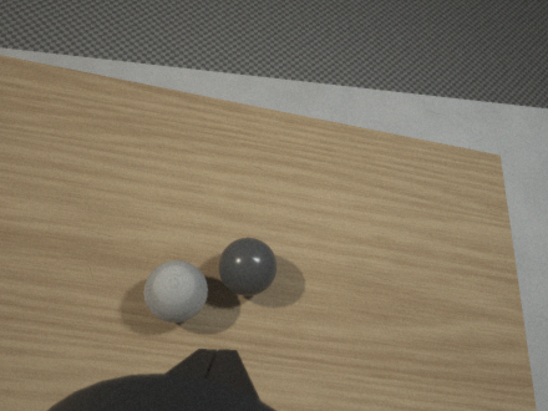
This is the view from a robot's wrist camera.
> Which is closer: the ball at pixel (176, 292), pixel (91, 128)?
The ball at pixel (176, 292).
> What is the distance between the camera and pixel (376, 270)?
Approximately 31.4 cm.
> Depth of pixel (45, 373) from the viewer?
Approximately 24.5 cm.
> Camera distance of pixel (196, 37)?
Approximately 149.2 cm.
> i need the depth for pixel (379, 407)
Approximately 26.5 cm.
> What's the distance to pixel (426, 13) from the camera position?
Approximately 177.5 cm.
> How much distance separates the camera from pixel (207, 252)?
Approximately 30.0 cm.
